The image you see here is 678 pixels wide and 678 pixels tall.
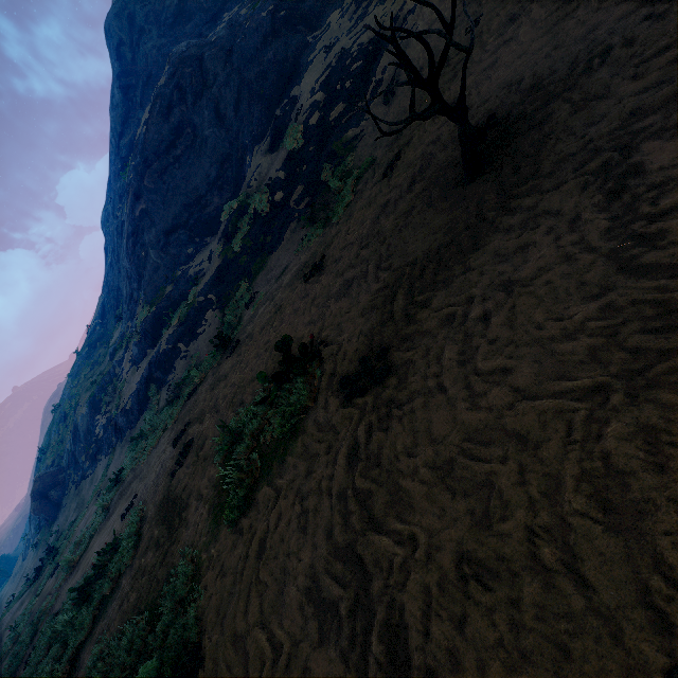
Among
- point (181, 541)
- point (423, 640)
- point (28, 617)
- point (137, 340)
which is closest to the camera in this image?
point (423, 640)

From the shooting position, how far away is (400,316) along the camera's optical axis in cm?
379

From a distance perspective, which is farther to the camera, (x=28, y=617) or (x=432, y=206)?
(x=28, y=617)

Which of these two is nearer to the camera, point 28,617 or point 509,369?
point 509,369

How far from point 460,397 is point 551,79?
165 inches

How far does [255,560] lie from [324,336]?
9.78 ft

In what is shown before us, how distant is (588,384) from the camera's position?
6.01 ft

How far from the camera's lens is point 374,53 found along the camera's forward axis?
11164 mm

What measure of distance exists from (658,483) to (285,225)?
12946 millimetres

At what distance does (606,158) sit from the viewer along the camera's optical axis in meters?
2.63

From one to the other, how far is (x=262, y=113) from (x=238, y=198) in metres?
4.79

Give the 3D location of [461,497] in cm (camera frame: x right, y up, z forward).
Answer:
(75, -97, 208)

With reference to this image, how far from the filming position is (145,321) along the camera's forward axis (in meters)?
19.7

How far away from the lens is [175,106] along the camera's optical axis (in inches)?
783

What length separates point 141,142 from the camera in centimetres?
2186

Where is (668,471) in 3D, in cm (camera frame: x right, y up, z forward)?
(138, -55, 141)

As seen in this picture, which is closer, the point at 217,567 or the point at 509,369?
the point at 509,369

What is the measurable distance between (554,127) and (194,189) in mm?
21425

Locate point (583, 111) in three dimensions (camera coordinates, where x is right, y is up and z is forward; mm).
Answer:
(2321, 2160, 3223)

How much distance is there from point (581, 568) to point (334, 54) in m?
16.2

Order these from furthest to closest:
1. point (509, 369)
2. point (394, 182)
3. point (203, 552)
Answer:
1. point (394, 182)
2. point (203, 552)
3. point (509, 369)

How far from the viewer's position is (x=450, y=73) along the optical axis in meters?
7.14

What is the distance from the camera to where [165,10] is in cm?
2723
